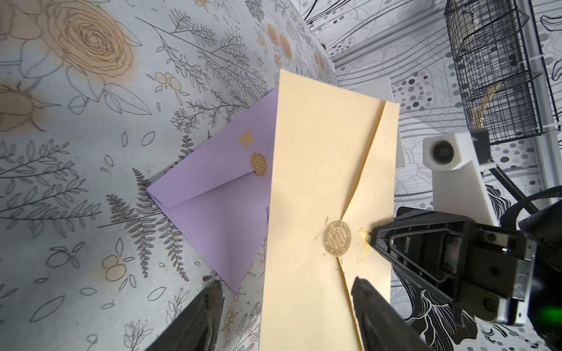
distance the round gold seal at x=337, y=237 and the purple envelope at x=219, y=194
=> roughly 10.4cm
Find the depth of the surface at x=480, y=183.
=> roughly 17.1cm
Is the surface at x=449, y=40 less than 90cm away from where the picture was taken?
=> yes
Which is closer to where the photo was taken from, the round gold seal at x=337, y=237 or the surface at x=95, y=103?
=> the surface at x=95, y=103
Next, the distance between the surface at x=89, y=44 and the long cream envelope at x=316, y=170.
=> roughly 15.5cm
I need to know: is the long cream envelope at x=316, y=170 over 7cm from the camera?
=> yes
The surface at x=89, y=44 nearer to the lens than the surface at x=504, y=264?
=> yes
